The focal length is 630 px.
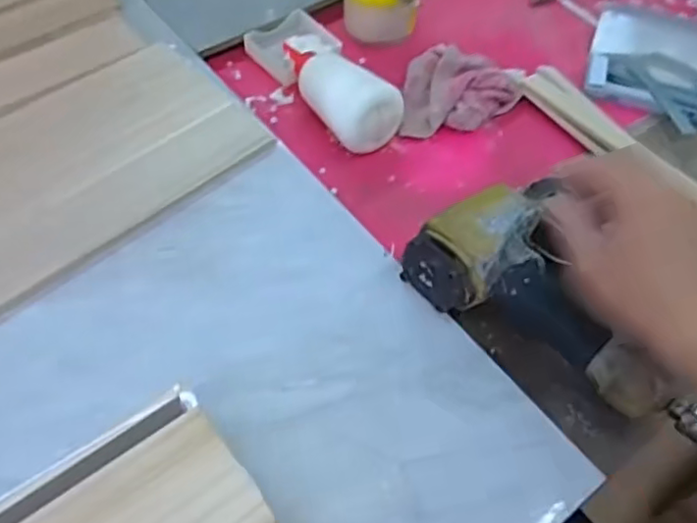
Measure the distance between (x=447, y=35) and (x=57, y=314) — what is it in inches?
18.79

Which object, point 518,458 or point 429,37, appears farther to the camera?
point 429,37

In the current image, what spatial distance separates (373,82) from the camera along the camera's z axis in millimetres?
548

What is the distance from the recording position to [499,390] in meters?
0.438

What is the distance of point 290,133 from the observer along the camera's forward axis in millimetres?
593

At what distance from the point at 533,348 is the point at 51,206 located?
387 millimetres

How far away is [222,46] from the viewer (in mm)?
635

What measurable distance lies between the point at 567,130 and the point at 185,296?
1.252 ft

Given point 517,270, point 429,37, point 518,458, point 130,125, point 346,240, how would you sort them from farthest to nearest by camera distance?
point 429,37, point 130,125, point 346,240, point 517,270, point 518,458

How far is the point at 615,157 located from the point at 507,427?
186 millimetres

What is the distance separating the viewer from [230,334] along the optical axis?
446 millimetres

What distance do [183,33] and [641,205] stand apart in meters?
0.468

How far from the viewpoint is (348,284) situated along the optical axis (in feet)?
1.550

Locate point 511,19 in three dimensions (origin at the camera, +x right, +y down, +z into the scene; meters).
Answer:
(0.180, -0.267, 0.703)

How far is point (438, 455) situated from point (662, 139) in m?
0.389

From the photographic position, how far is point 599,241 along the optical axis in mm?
376

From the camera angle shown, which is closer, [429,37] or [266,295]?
[266,295]

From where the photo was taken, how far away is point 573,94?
0.617 m

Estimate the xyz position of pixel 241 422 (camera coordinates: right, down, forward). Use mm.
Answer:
(-70, 104, 410)

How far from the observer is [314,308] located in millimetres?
460

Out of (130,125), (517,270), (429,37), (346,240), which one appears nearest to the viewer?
(517,270)

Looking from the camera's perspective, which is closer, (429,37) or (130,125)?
(130,125)

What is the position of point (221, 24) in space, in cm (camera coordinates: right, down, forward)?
(-12.9, -24.1, 64.7)
